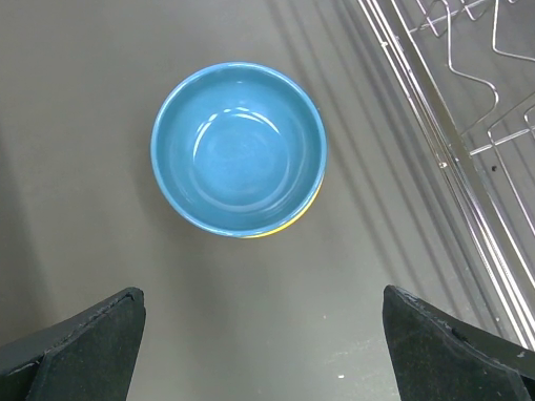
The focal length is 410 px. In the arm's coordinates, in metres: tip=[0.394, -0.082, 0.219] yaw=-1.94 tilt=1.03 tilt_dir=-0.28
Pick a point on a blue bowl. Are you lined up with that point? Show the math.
Blue bowl: pixel (240, 144)
Spot straight below the gripper: (296, 302)
Gap right in the image ~ -0.037 m
Gap up in the image ~ 0.119 m
Image right, in the arm's axes = (cos(yaw), sin(yaw)) = (cos(-1.94), sin(-1.94)) = (-0.361, -0.933)
Image up, in the arm's axes = (-sin(yaw), cos(yaw)) = (0.933, -0.361)
Move = gap right * image right + gap up * image up = -0.037 * (-0.361, -0.933) + 0.119 * (0.933, -0.361) = (0.124, -0.008) m
New position = tip + move = (0.394, -0.082) + (0.124, -0.008) = (0.518, -0.090) m
Distance to move = sqrt(0.124**2 + (-0.008)**2) = 0.124 m
Lined up (within 0.02 m)? 0.124 >= 0.02, so no
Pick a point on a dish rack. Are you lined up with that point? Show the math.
Dish rack: pixel (490, 67)
Spot straight below the gripper: (296, 302)
Gap right in the image ~ 0.164 m
Gap up in the image ~ 0.192 m
Image right, in the arm's axes = (cos(yaw), sin(yaw)) = (cos(-1.94), sin(-1.94)) = (-0.361, -0.933)
Image up, in the arm's axes = (-sin(yaw), cos(yaw)) = (0.933, -0.361)
Move = gap right * image right + gap up * image up = 0.164 * (-0.361, -0.933) + 0.192 * (0.933, -0.361) = (0.120, -0.222) m
New position = tip + move = (0.394, -0.082) + (0.120, -0.222) = (0.514, -0.304) m
Distance to move = sqrt(0.120**2 + (-0.222)**2) = 0.252 m
Lined up (within 0.02 m)? 0.252 >= 0.02, so no
